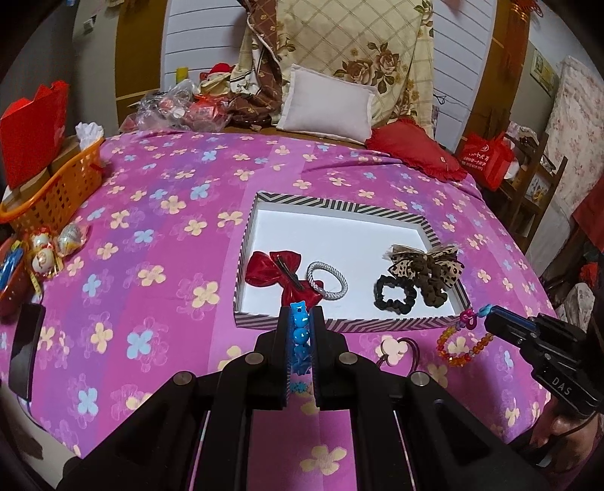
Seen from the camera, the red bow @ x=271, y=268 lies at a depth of 0.29 m.
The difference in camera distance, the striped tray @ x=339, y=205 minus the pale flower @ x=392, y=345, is 0.14 m.
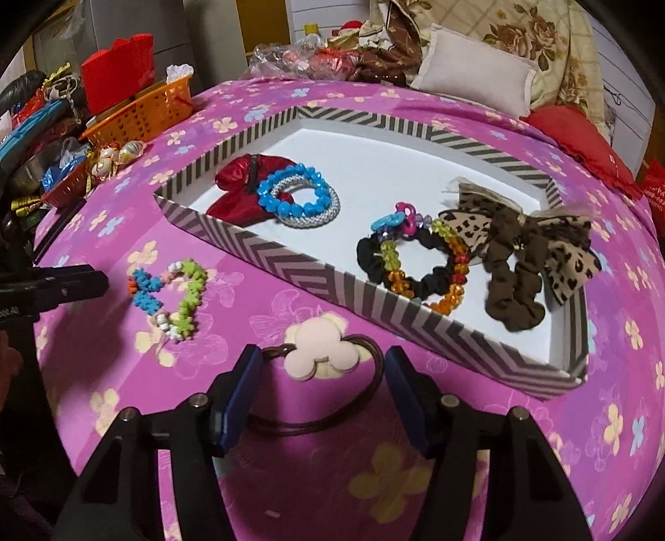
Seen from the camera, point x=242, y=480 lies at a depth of 0.09 m.
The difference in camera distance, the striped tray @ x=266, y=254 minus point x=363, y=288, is 0.03 m.
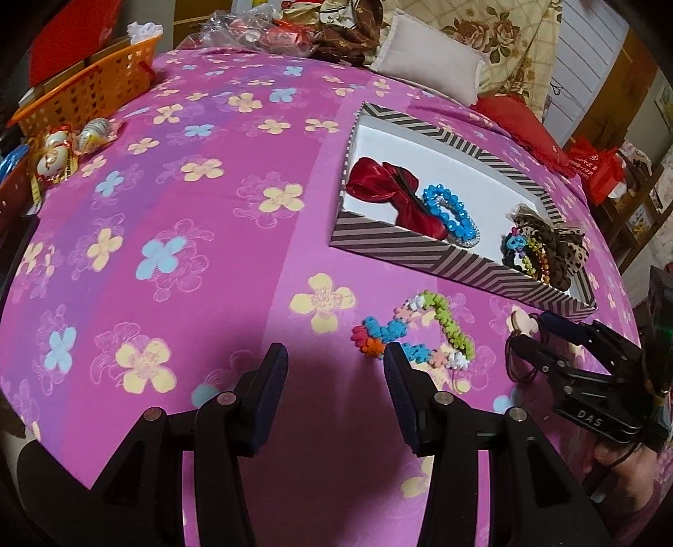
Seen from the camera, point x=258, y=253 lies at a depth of 0.17 m.
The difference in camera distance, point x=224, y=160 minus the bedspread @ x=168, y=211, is 0.04 m.
